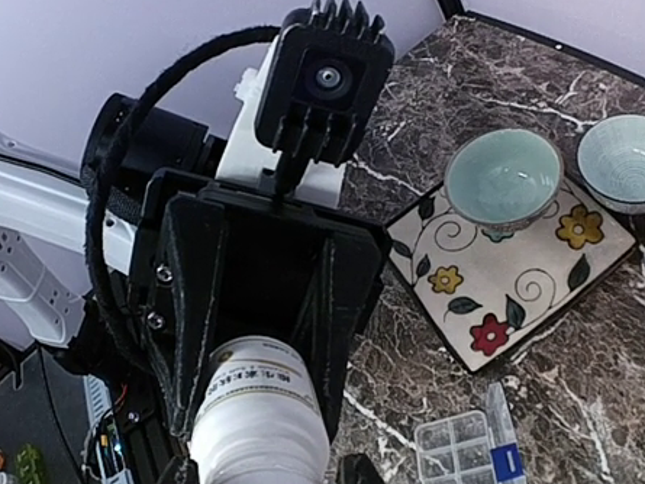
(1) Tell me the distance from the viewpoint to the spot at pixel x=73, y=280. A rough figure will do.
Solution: 77cm.
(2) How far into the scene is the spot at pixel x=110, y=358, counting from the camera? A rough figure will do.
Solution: 59cm.
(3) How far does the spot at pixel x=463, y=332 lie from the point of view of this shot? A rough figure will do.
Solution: 45cm.
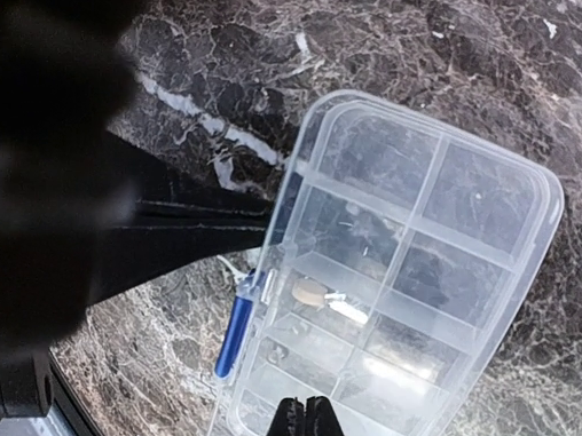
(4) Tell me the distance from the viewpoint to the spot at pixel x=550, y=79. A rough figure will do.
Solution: 9cm.
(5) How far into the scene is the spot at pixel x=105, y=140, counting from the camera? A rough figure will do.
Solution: 8cm.
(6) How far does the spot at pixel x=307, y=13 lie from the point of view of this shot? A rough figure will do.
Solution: 12cm.
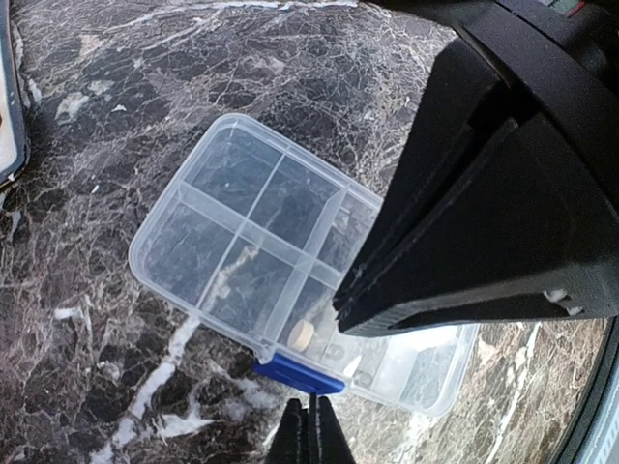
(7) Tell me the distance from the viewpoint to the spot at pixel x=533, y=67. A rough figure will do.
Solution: 4cm.
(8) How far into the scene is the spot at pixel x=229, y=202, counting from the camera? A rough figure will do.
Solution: 12cm.
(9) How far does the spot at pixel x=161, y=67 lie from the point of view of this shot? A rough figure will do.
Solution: 12cm.
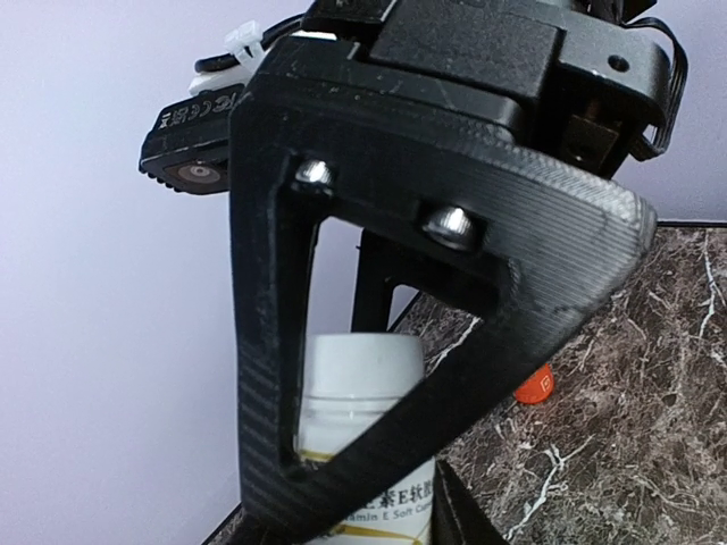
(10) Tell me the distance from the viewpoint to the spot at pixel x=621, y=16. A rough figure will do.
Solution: 7cm.
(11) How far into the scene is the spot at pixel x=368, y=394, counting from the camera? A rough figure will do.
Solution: 8cm.
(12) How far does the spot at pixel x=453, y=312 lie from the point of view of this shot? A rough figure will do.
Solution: 62cm.
